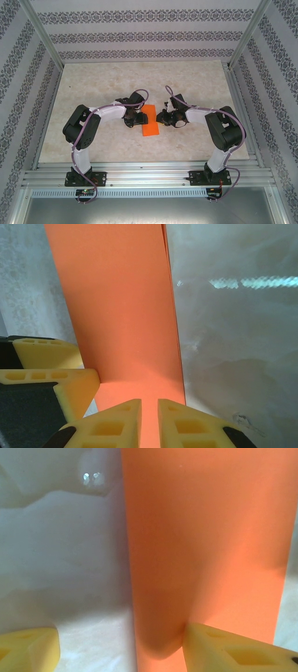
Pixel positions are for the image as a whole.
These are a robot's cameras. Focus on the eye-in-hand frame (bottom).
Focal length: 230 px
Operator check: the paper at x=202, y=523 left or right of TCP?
right
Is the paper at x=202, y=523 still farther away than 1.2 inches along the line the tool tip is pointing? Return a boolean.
false
